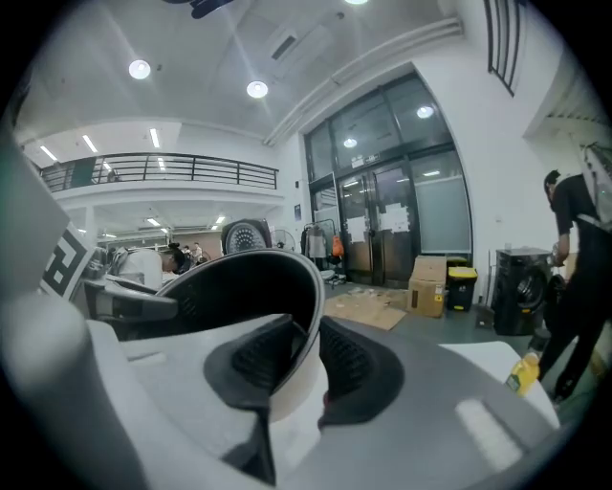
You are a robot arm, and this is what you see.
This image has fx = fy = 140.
Prompt: Find the depth of the spot at pixel (277, 209).
(A) 4.73 meters
(B) 15.39 meters
(C) 8.53 meters
(D) 27.75 meters
Response: A

Prompt: Distance between the inner pot at (239, 287) and the spot at pixel (190, 144) please
(A) 4.93 meters
(B) 7.24 meters
(C) 15.64 meters
(D) 10.64 meters
Response: A

Prompt: farther from camera: the inner pot at (239, 287) or the spot at pixel (425, 163)?
(A) the spot at pixel (425, 163)
(B) the inner pot at (239, 287)
Response: A

Prompt: What's the distance between the spot at pixel (425, 163) and the spot at pixel (413, 229)?
(A) 1.21 meters
(B) 0.58 meters
Response: A

